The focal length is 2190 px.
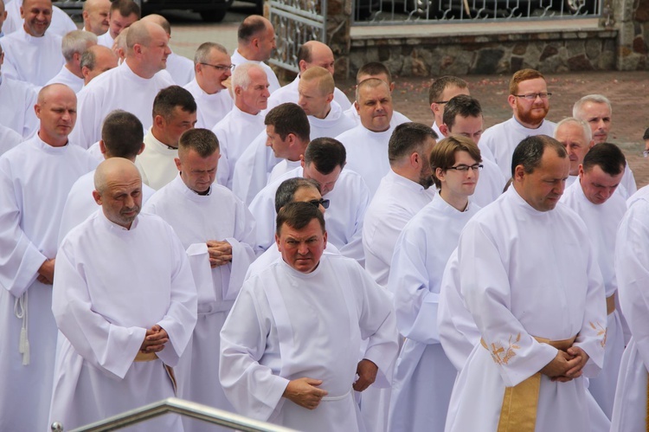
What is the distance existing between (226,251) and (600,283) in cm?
263

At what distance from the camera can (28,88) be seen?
57.0 ft

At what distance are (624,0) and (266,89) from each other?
16.8m

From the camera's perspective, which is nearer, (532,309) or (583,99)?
(532,309)

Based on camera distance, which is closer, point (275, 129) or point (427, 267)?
point (427, 267)

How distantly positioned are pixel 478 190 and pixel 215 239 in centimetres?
220

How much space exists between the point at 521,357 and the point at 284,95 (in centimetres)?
826

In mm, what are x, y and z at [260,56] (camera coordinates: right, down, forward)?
(-571, -1411, 19422)

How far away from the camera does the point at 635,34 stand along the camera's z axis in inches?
1275

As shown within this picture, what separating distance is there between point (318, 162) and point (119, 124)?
1.11 metres

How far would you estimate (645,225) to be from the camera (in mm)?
10555

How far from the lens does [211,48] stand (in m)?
16.9

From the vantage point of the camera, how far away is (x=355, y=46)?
3053 cm

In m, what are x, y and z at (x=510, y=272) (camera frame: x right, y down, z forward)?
(0.83, 0.25, 9.81)

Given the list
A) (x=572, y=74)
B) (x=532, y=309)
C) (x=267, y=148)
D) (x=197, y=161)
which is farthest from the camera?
(x=572, y=74)

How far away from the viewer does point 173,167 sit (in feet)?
44.6

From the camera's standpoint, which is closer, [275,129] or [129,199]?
[129,199]

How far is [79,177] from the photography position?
13.1m

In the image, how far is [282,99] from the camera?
1752cm

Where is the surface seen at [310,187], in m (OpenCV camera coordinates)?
(-0.07, -0.14, 10.67)

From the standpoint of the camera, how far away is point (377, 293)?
10.1 meters

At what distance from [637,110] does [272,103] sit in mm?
10936

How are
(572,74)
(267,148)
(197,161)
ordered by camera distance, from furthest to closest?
(572,74)
(267,148)
(197,161)
